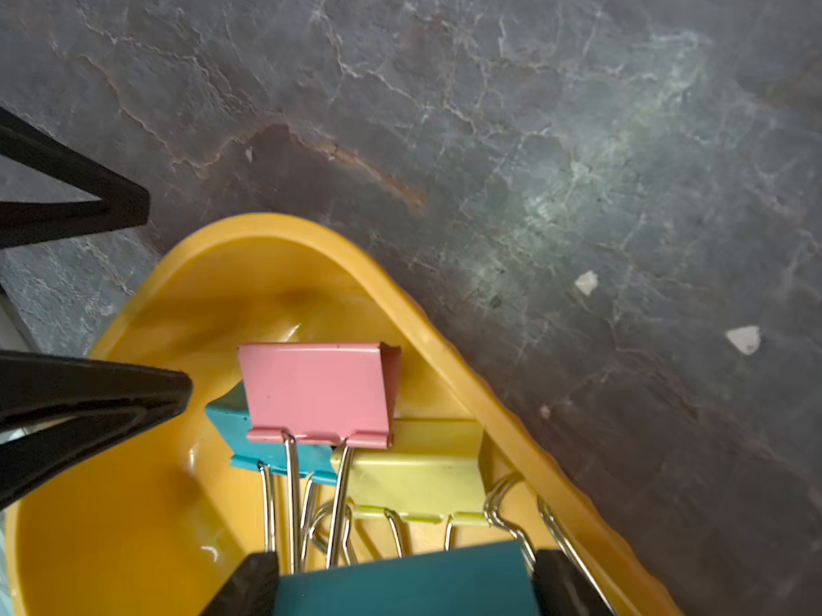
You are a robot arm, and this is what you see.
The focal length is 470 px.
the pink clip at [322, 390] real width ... 3.2 cm.
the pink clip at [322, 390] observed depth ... 15.5 cm.
